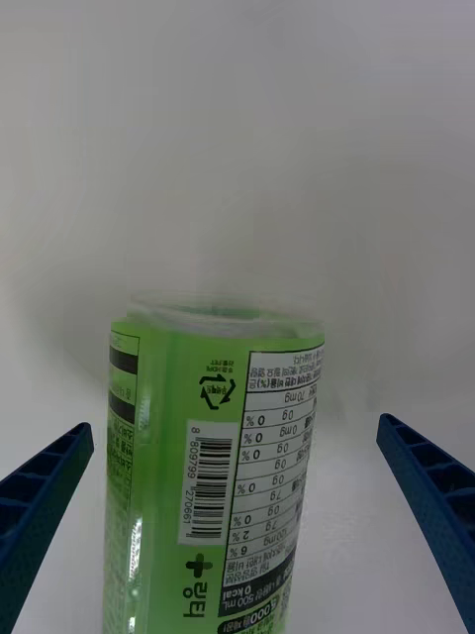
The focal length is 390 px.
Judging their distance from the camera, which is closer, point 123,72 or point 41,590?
point 123,72

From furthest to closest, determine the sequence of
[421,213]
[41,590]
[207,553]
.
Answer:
[41,590] → [421,213] → [207,553]

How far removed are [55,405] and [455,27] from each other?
203 mm

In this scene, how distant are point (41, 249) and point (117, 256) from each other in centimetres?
3.3

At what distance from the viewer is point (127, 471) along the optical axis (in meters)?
0.099

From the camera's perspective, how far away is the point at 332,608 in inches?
6.46

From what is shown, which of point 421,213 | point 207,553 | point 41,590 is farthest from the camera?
point 41,590

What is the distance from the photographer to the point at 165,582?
9.9 centimetres

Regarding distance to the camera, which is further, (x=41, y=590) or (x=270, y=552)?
(x=41, y=590)

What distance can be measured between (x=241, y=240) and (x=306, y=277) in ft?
0.091

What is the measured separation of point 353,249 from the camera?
5.54 inches

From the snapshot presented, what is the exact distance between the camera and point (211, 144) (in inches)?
5.57

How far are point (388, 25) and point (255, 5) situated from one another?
0.149 feet

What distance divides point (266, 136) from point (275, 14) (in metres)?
0.040

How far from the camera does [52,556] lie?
178mm

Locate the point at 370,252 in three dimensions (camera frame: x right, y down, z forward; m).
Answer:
(0.049, -0.024, 0.140)

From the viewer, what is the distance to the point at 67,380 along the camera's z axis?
0.536ft

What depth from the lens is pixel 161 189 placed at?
14.6cm

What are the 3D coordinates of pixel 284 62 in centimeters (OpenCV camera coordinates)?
(1.8, -9.0, 13.4)

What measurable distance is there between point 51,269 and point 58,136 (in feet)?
0.169

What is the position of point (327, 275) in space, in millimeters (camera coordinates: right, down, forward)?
(34, -16, 143)

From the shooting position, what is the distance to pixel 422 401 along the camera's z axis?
0.146 metres

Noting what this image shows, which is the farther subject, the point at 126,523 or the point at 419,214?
the point at 419,214
